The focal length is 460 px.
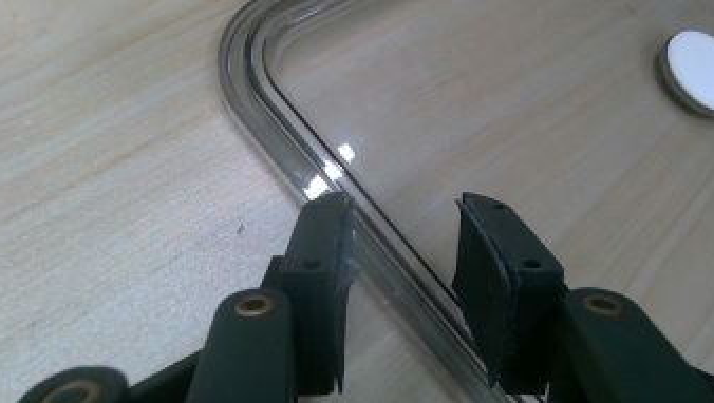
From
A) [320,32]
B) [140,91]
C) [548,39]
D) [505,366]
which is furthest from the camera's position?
[548,39]

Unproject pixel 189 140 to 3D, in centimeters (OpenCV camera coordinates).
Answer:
(-4.3, -1.6, 11.7)

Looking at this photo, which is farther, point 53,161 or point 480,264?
point 53,161

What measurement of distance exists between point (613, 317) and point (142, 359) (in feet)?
0.293

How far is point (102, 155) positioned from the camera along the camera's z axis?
0.111 metres

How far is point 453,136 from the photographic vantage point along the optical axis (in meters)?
0.137

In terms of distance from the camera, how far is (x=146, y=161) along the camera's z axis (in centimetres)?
11.3

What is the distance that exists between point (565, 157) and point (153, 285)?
0.123 meters

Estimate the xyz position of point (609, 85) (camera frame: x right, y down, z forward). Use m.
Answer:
(0.090, -0.041, 0.161)

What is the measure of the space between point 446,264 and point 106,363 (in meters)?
0.082

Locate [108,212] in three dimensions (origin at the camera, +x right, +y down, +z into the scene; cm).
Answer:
(-5.7, 0.2, 10.6)

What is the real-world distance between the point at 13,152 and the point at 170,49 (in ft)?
0.151

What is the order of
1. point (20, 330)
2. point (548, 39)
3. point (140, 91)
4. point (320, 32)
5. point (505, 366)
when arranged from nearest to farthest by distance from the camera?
point (505, 366) → point (20, 330) → point (140, 91) → point (320, 32) → point (548, 39)

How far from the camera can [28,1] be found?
12.1 centimetres

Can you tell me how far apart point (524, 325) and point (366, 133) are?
0.075 m

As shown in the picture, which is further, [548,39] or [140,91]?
[548,39]

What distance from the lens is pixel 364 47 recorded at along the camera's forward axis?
14.1 cm

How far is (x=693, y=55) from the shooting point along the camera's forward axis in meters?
0.169

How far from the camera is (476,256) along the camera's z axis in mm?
83

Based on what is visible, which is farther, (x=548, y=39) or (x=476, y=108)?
(x=548, y=39)

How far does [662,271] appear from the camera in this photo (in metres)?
0.136

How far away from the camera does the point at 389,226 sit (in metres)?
0.121

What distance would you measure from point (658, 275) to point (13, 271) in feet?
0.549
